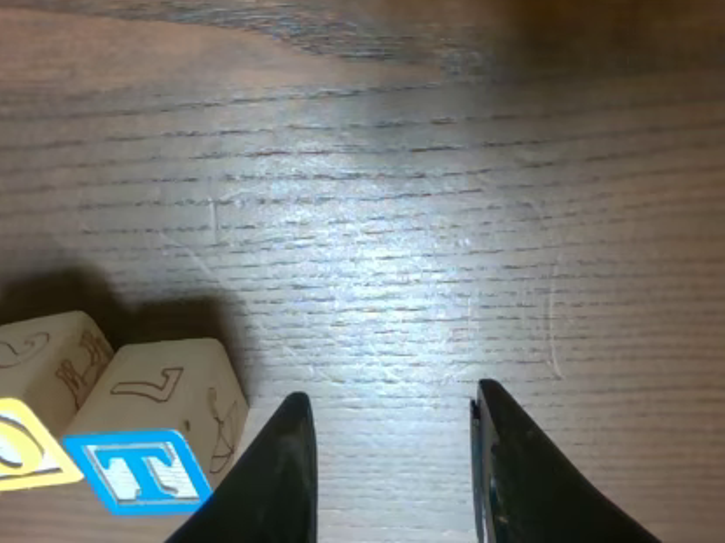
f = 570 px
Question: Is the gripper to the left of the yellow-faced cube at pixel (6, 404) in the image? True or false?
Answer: false

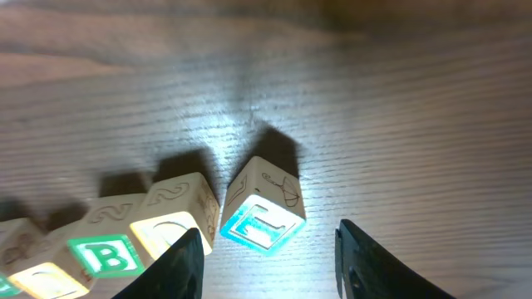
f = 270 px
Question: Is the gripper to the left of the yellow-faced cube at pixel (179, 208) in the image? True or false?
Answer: false

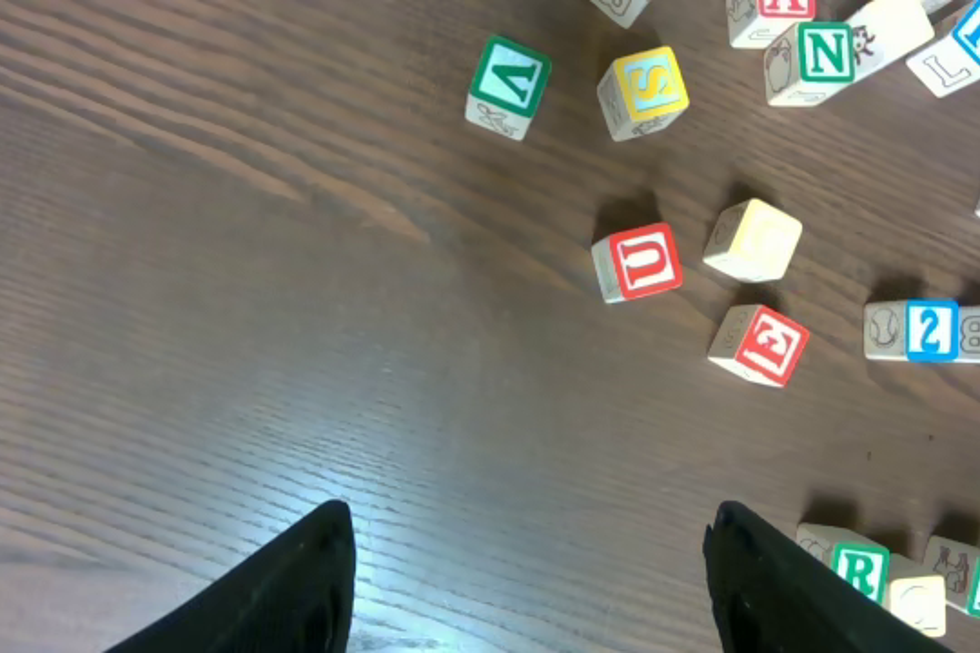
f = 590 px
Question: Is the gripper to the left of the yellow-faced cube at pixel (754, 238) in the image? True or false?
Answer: true

